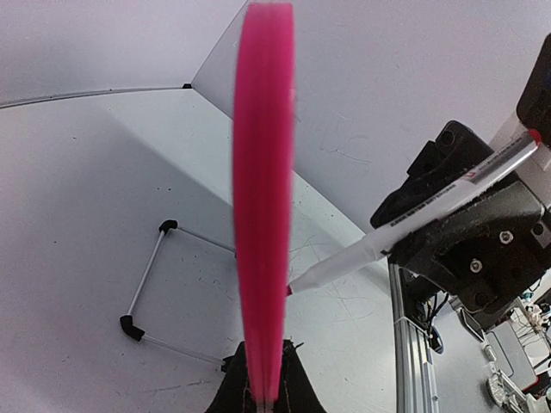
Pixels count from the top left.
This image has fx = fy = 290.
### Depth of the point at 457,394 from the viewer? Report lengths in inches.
17.1

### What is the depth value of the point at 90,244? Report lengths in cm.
25.7

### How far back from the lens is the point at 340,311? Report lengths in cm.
43.3

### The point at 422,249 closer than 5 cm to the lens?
no

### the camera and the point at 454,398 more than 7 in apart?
yes

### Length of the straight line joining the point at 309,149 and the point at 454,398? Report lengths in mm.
690

